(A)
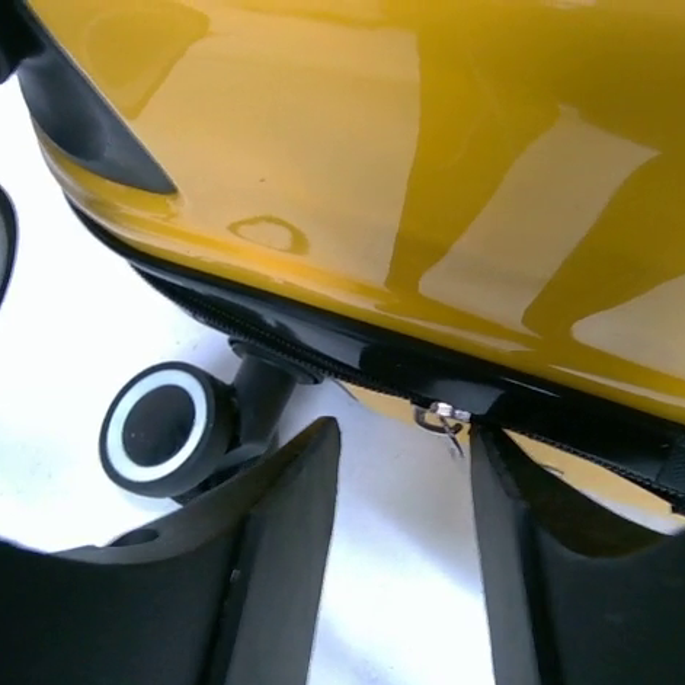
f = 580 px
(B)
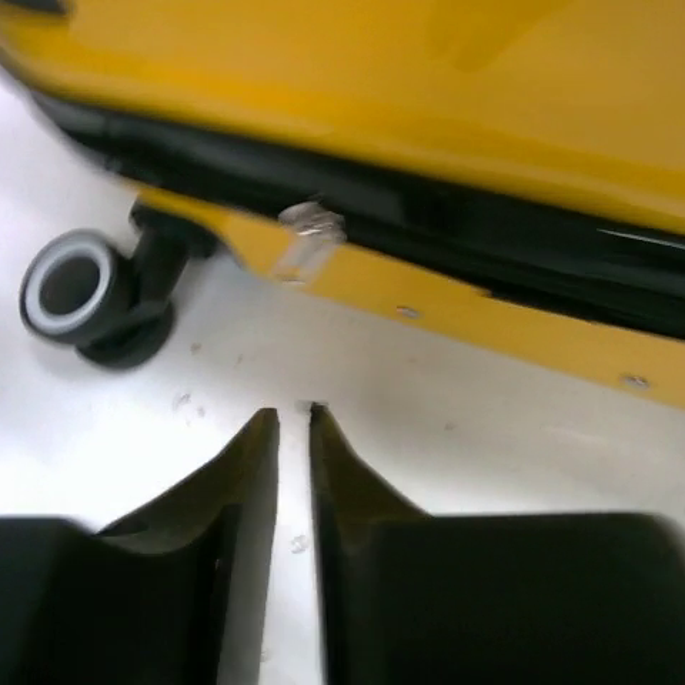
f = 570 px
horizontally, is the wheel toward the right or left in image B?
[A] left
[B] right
A
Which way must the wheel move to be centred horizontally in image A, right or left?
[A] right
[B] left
A
